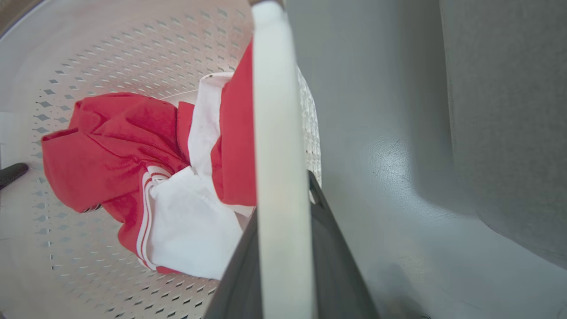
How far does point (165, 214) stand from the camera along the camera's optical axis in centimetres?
17.6

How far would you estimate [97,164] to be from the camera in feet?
0.572

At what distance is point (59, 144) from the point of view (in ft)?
0.551

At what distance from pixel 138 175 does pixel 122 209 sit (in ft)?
0.132

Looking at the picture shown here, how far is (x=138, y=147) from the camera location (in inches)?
7.03

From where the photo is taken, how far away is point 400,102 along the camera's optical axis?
0.213 metres

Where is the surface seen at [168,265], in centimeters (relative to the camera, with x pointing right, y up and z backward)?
(-9.6, -8.9, -18.0)

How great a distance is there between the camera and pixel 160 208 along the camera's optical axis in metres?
0.175

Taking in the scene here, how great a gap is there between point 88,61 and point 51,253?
18.6cm

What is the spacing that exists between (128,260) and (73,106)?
16.6 cm

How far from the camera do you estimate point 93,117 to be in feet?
0.607

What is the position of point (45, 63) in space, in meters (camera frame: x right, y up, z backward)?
(-0.201, 0.081, -0.172)

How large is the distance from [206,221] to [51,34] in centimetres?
17.9

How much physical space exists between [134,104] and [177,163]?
0.211 feet

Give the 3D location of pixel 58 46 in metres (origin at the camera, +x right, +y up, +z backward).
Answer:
(-0.175, 0.088, -0.159)

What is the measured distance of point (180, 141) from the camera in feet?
0.647

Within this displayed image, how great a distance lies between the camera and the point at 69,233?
21.6 cm

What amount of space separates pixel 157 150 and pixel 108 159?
3.7 centimetres
